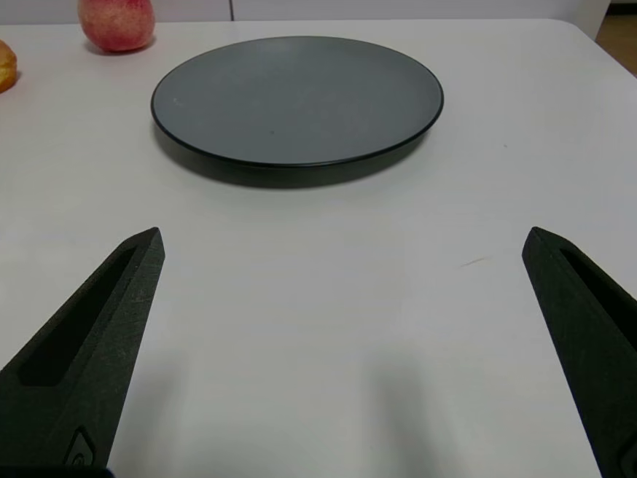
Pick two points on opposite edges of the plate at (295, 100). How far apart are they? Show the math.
Actual size ~ 21.8 cm
Edge pixels: (151, 102), (442, 102)
Size in pixels = 442 - 151 = 291 px
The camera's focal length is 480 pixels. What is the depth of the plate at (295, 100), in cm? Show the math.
Distance = focal length * actual size / size in pixels = 480 * 21.8 / 291 = 36.0 cm
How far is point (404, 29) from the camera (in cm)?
54.1
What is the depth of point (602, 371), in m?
0.091
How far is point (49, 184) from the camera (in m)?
0.325
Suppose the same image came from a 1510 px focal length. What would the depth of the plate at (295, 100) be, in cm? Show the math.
Distance = focal length * actual size / size in pixels = 1510 * 21.8 / 291 = 113.1 cm
